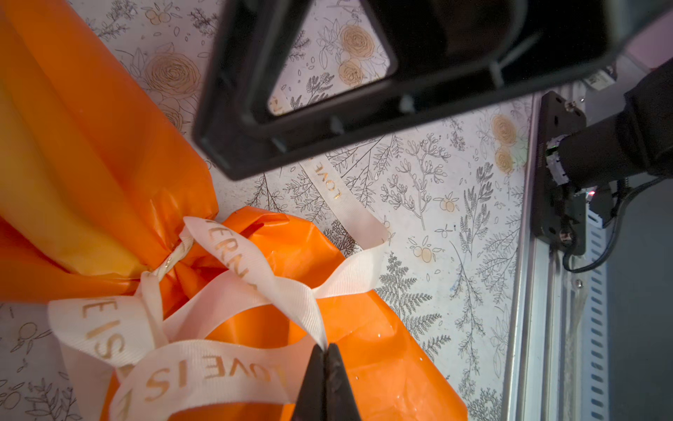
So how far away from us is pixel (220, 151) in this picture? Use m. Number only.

0.057

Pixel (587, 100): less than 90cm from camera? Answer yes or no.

yes

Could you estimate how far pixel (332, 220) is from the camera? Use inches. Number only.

8.0

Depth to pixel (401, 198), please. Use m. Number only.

0.228

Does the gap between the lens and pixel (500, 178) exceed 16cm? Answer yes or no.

yes

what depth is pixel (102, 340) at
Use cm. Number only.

8.4

